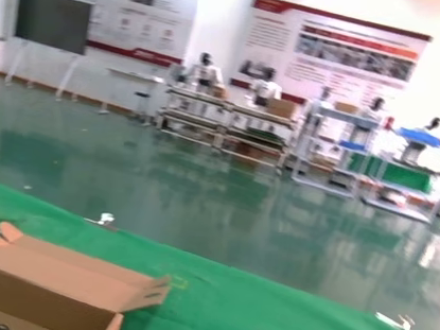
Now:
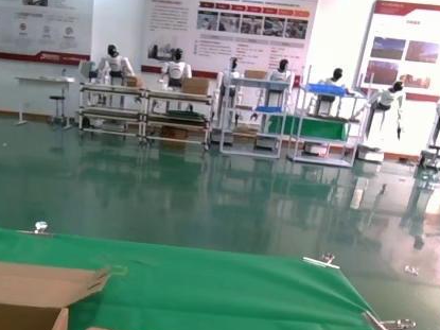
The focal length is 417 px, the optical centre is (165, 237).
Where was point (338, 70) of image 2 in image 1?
[437, 119]
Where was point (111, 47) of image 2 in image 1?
[205, 55]
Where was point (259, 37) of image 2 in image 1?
[357, 71]
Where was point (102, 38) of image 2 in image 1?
[198, 45]
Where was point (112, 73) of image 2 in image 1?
[201, 81]
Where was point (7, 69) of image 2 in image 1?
[101, 59]
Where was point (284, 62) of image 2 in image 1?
[379, 100]
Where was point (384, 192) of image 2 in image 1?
out of view
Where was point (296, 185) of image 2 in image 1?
[364, 228]
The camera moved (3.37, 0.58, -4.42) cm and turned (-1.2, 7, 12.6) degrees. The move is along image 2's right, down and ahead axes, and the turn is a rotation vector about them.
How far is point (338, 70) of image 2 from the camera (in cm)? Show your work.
In image 1: (437, 119)
Lens distortion: too large to triangulate
Depth: about 570.0 cm
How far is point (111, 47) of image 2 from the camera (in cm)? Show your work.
In image 1: (205, 55)
Lens distortion: small
With the camera's turn undone = (205, 55) rotated by (1.2, -7, -12.6) degrees = (112, 45)
Shift in y = 45 - 47 = -2 px, too small to triangulate
Depth: about 556.5 cm
